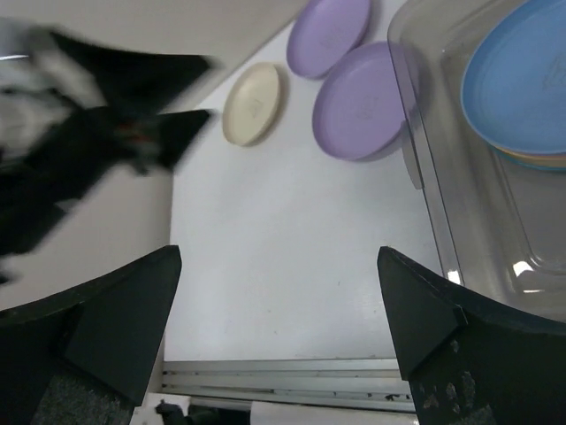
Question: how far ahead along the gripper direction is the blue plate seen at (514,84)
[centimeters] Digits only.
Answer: 26.5

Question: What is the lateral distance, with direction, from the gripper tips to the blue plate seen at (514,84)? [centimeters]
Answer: 24.7 right

